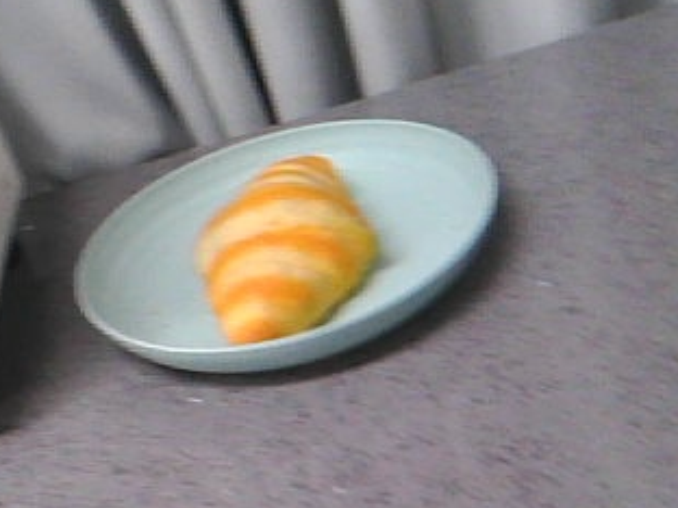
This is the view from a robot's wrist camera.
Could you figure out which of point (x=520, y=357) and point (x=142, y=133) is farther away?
Point (x=142, y=133)
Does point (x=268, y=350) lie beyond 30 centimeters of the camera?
Yes
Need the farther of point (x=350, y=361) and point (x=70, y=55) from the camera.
Point (x=70, y=55)
